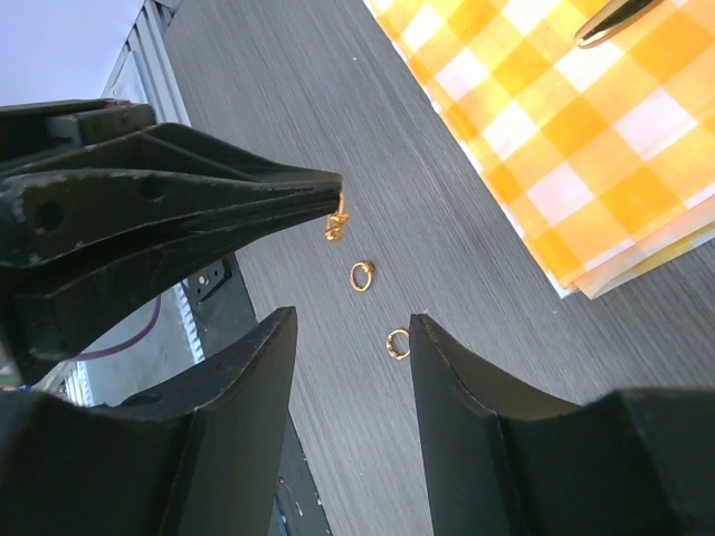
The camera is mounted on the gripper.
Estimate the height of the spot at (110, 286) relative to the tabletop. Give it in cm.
20.8 centimetres
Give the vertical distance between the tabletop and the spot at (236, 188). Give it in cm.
16.9 centimetres
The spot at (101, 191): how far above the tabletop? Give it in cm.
21.3 centimetres
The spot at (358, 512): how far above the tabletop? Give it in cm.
0.0 centimetres
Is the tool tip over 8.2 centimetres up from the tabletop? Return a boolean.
true
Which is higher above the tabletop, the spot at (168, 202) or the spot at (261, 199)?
the spot at (168, 202)
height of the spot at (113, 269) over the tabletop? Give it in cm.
20.8 centimetres
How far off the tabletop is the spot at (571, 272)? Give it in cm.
1.7 centimetres
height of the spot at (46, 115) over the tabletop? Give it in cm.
21.7 centimetres
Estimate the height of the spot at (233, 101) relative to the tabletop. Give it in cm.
0.0 centimetres
